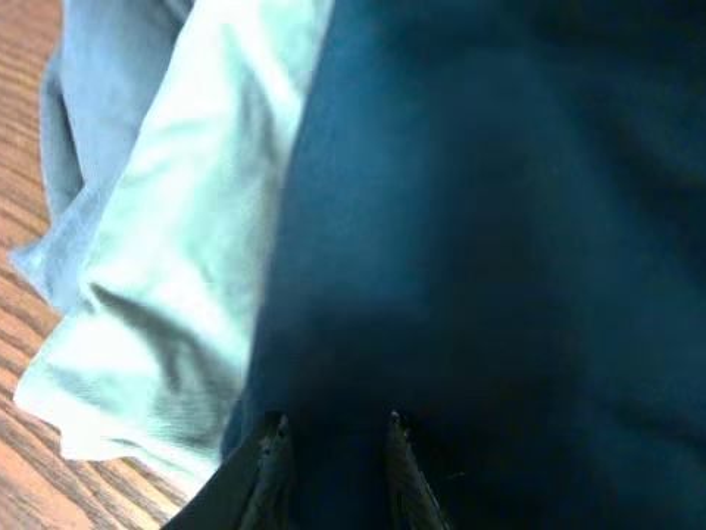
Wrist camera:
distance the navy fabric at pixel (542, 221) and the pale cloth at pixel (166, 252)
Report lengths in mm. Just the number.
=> 88
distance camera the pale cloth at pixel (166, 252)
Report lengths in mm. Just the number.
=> 106
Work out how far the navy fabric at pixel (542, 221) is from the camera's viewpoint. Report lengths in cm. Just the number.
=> 11.5
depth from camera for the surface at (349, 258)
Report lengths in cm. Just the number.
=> 11.3
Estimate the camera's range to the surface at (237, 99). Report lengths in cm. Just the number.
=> 11.0
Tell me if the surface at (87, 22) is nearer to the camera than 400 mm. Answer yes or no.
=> Yes.
